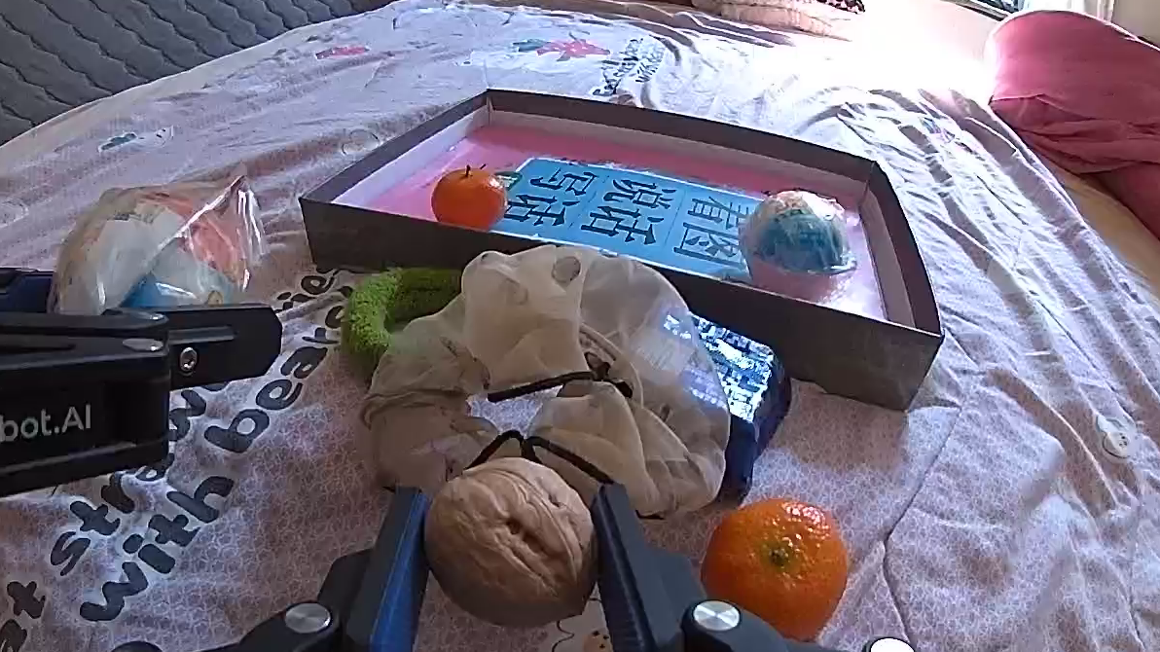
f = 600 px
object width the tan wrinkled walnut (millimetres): 30
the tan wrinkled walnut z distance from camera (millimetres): 98
